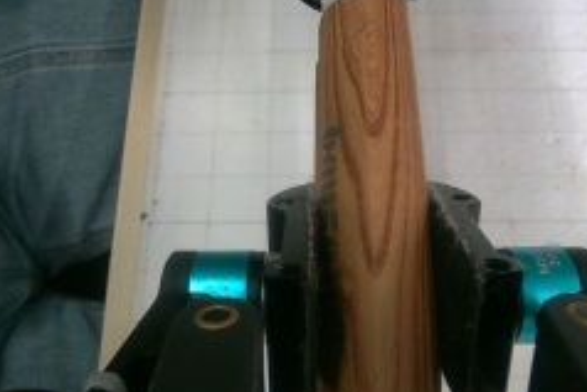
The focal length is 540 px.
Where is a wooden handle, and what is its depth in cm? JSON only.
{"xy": [381, 378], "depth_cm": 7.5}
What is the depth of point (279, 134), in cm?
22.6
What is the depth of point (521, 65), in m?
0.233
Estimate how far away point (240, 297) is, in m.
0.075
